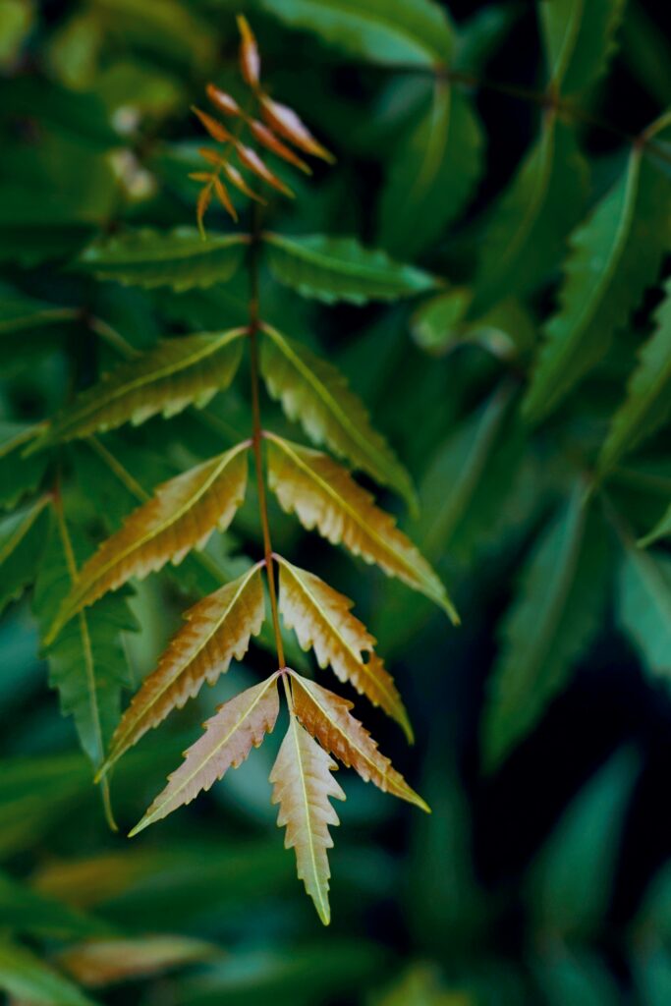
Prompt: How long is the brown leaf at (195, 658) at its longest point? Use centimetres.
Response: The longest side of the brown leaf at (195, 658) is approximately 5.6 cm.

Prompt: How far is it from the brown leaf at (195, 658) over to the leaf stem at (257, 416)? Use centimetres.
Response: Measured in 3D, the distance from the brown leaf at (195, 658) to the leaf stem at (257, 416) is 6.8 cm.

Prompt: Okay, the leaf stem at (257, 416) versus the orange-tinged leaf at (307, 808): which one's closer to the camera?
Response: Between the orange-tinged leaf at (307, 808) and the leaf stem at (257, 416), the nearer to the camera turns out to be the orange-tinged leaf.

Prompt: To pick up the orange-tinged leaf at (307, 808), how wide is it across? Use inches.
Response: The orange-tinged leaf at (307, 808) is approximately 0.5 in in width.

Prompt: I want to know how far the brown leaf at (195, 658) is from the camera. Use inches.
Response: The estimated depth of the brown leaf at (195, 658) from the camera is 10.9 in.

